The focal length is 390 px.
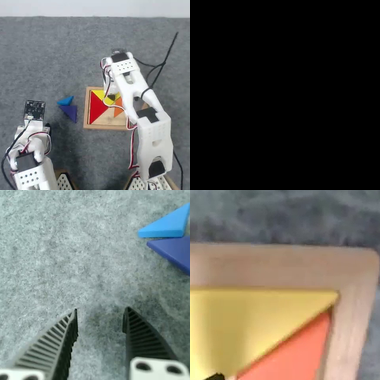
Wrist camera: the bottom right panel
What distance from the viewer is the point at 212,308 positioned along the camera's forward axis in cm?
12.0

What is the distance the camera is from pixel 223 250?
0.369 feet

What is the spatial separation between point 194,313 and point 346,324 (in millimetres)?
48

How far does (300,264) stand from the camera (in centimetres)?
11.4

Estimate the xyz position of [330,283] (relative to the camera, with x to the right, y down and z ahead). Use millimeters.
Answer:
(13, 0, 118)

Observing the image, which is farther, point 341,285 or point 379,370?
point 379,370

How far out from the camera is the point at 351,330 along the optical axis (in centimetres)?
12.7

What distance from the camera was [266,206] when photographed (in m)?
0.117

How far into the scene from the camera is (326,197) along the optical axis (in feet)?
0.382

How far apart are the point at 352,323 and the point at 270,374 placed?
0.109 feet

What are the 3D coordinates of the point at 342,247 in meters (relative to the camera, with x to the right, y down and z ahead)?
(0.016, -0.010, 0.116)

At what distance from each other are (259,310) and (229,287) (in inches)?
0.47

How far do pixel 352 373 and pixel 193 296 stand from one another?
60 mm

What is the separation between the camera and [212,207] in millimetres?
116

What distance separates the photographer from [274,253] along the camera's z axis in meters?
0.113

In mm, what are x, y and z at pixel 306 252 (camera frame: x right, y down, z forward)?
(6, -9, 114)

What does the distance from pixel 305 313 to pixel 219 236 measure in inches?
1.39

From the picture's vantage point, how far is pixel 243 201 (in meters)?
0.116
